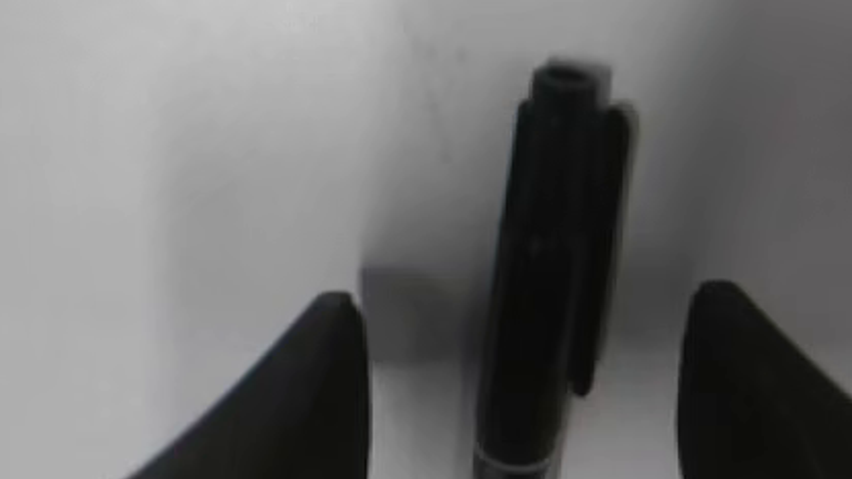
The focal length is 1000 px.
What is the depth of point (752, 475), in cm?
9.2
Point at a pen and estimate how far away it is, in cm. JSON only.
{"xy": [549, 293], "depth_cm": 11.3}
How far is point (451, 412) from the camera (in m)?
0.130
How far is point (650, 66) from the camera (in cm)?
11.2
